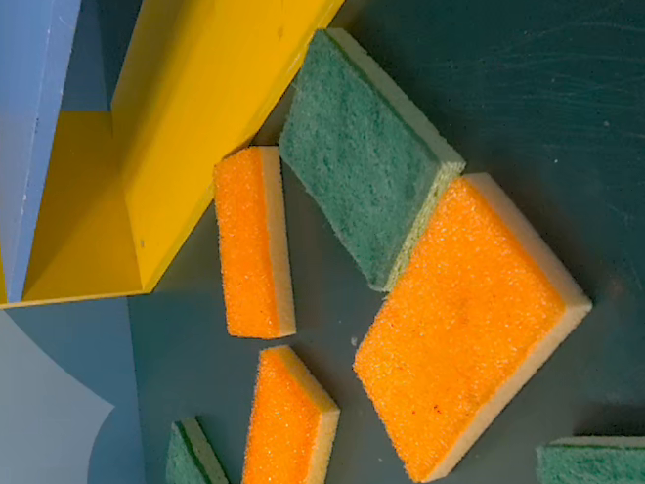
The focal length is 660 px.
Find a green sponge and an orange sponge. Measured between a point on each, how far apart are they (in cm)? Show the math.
Green sponge: pixel (371, 159), depth ≈ 30.7 cm
Orange sponge: pixel (482, 306), depth ≈ 25.4 cm
Offset in the image plane ≈ 7.4 cm
Depth offset = 30.7 - 25.4 = 5.3 cm
Distance = √(offset in the image plane² + depth offset²) = √(7.4² + 5.3²) = 9.1 cm
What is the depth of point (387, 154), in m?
0.296
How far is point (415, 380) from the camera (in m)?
0.296
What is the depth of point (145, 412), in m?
0.787
